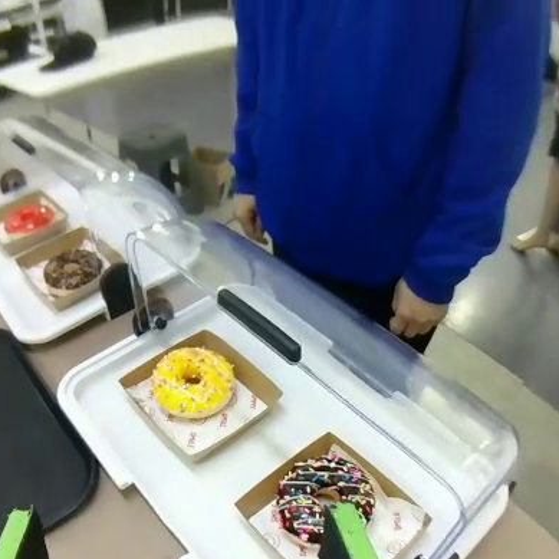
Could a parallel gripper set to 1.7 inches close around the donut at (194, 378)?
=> no
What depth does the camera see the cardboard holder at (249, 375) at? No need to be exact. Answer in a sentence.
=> The cardboard holder at (249, 375) sits about 24 inches away.
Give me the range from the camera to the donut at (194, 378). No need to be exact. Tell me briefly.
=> 23 inches from the camera.
